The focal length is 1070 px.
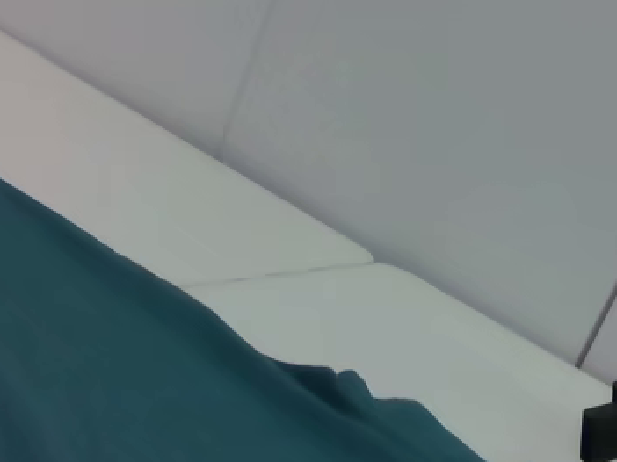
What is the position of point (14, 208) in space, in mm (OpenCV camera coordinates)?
(-175, -14, 645)

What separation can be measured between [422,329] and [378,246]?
0.540ft

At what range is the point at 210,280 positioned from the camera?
673 millimetres

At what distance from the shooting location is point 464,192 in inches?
34.04

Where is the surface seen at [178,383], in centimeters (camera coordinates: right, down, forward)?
(-6.3, 7.4, 51.5)

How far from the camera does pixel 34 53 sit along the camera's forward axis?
3.517 feet

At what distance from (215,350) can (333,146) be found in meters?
0.39

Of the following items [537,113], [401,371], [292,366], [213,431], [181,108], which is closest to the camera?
[213,431]

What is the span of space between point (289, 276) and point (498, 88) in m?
0.24

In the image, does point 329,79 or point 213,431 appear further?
point 329,79

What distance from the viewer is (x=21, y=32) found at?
3.586ft

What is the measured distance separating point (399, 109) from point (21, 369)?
0.49m

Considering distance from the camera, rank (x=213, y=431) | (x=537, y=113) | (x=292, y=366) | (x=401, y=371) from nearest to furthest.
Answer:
(x=213, y=431), (x=292, y=366), (x=401, y=371), (x=537, y=113)

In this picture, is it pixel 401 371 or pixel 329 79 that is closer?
pixel 401 371

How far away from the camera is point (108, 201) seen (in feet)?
2.42

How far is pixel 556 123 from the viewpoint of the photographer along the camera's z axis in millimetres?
825

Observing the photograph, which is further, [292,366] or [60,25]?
[60,25]

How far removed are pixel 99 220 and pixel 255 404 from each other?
224mm

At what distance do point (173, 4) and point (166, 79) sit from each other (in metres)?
0.07

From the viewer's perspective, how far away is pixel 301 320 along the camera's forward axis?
670mm

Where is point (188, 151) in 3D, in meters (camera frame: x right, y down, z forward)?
(-0.107, -0.071, 0.961)

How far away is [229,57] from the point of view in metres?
0.97

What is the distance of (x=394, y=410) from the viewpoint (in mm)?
577
